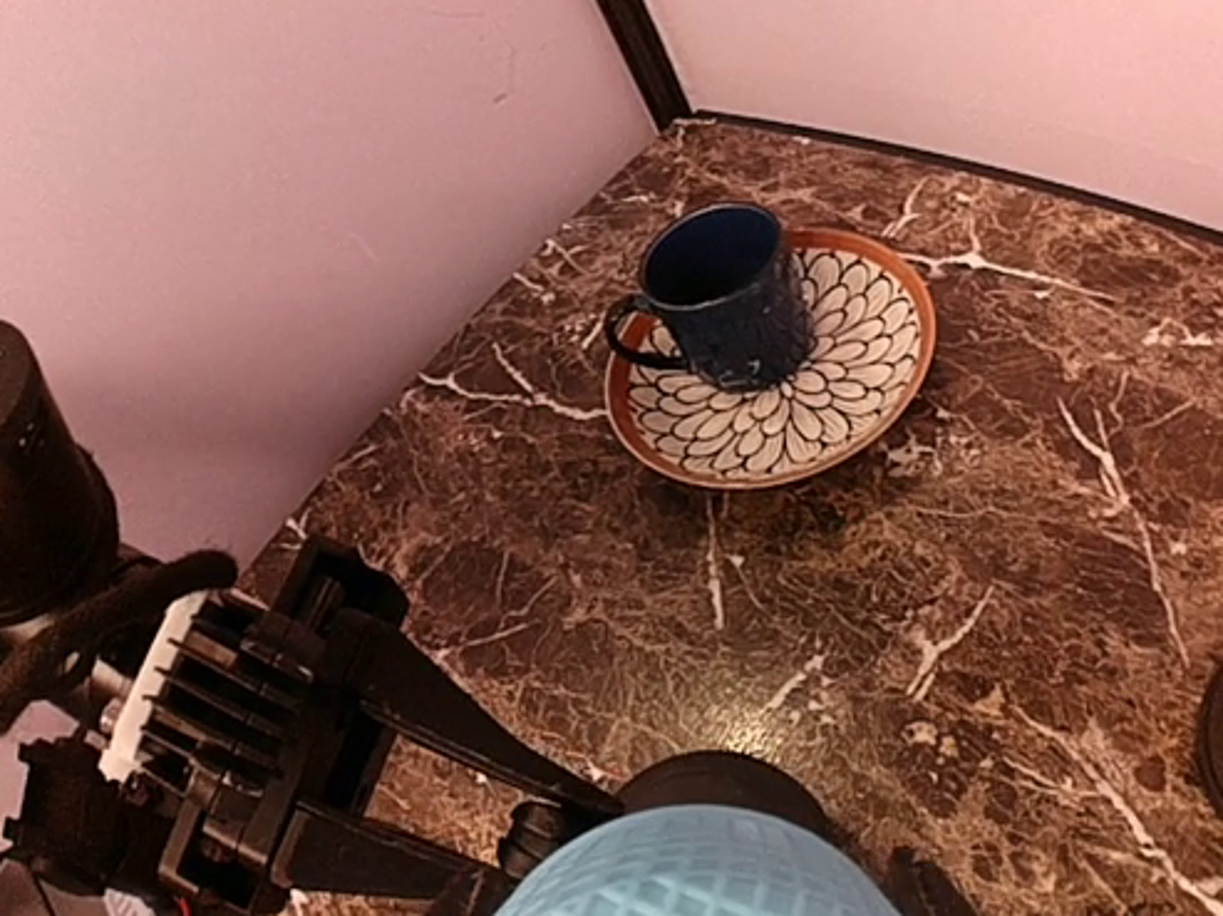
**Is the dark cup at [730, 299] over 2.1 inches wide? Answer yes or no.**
Yes.

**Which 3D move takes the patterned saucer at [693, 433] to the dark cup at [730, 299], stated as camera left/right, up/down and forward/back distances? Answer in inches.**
0.8 inches right / 2.7 inches up / 2.4 inches back.

